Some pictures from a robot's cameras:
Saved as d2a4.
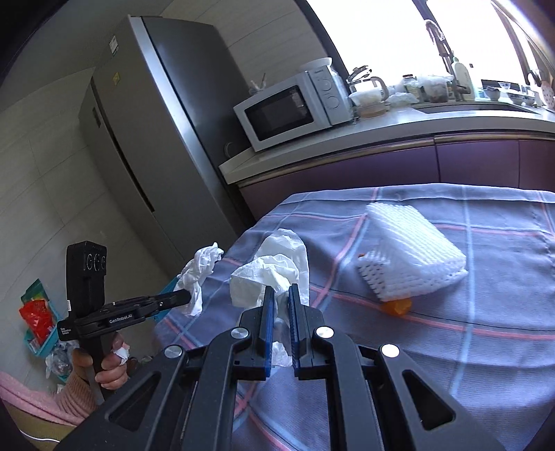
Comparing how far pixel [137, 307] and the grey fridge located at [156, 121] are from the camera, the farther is the grey fridge located at [156, 121].
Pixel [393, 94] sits 76.4 centimetres from the camera.
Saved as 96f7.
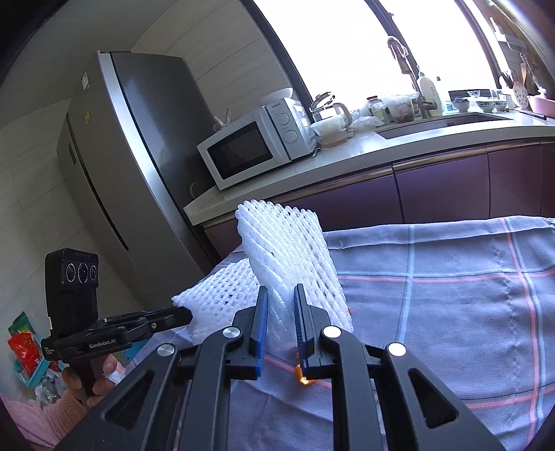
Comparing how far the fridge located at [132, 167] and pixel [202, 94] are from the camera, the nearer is the fridge located at [132, 167].
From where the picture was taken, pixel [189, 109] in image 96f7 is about 89.9 centimetres away.
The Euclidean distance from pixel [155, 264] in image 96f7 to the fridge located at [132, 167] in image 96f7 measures 49.6 centimetres.
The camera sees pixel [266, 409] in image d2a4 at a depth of 14.3 centimetres.
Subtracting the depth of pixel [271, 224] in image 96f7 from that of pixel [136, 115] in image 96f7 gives 44.6 centimetres.
